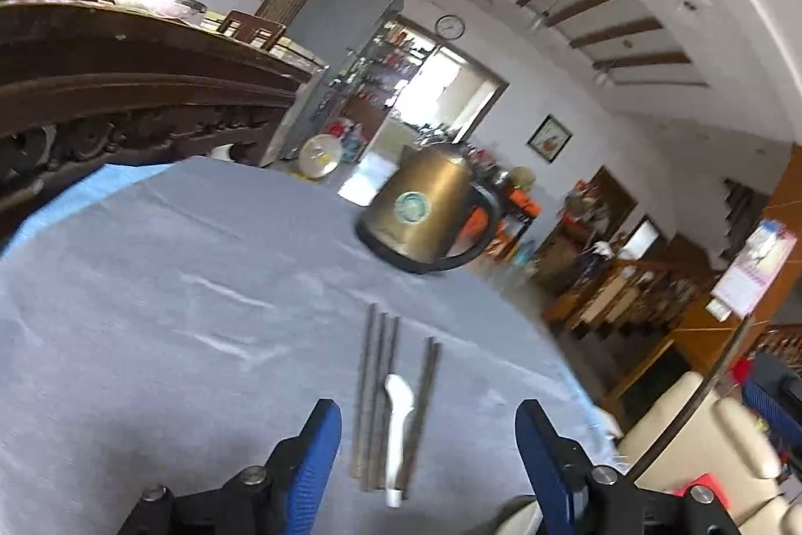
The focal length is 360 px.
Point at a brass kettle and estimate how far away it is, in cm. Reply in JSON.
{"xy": [414, 219], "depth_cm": 55.1}
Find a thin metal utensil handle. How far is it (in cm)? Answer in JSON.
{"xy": [372, 308], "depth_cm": 43.9}
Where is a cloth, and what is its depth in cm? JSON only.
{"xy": [170, 329], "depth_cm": 22.6}
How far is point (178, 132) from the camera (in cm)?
40.7
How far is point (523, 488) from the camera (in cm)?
33.4
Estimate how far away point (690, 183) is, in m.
4.20
